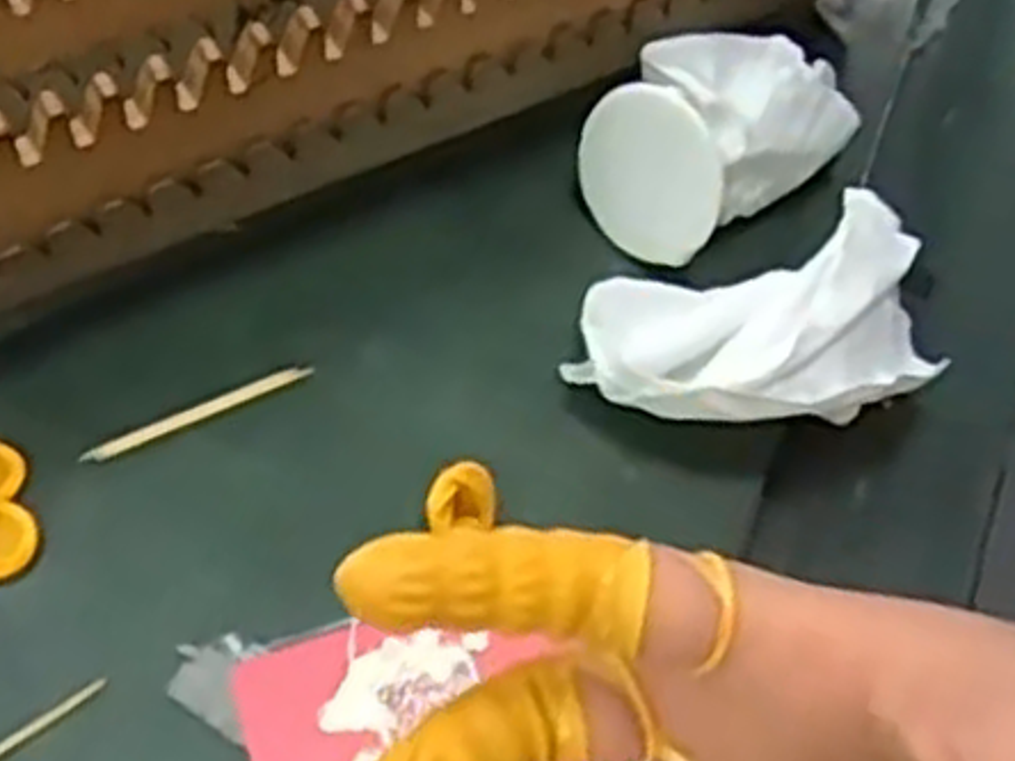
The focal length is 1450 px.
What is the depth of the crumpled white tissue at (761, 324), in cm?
40.9
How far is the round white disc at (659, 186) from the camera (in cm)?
43.2
